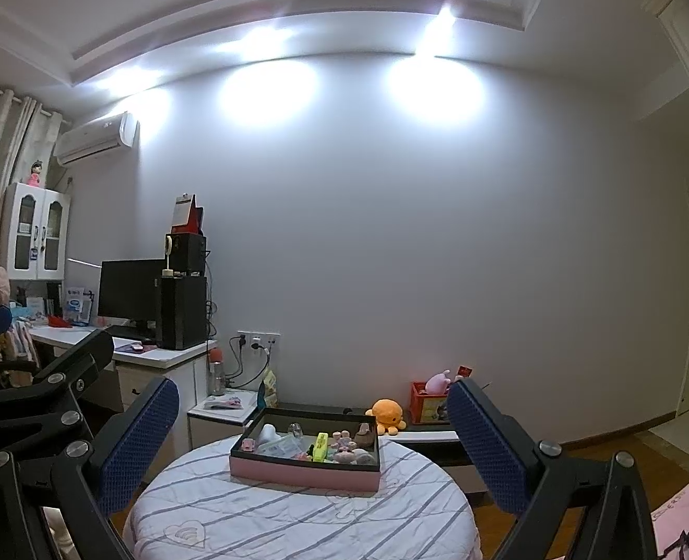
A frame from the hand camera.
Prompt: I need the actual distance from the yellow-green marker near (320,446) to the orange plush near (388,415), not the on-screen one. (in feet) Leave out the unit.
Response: 2.9

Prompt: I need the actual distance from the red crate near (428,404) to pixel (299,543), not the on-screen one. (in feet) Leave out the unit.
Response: 4.0

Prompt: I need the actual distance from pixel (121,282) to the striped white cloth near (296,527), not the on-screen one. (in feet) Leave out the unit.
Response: 5.9

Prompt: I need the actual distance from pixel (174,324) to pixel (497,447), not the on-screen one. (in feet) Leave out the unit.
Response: 5.2

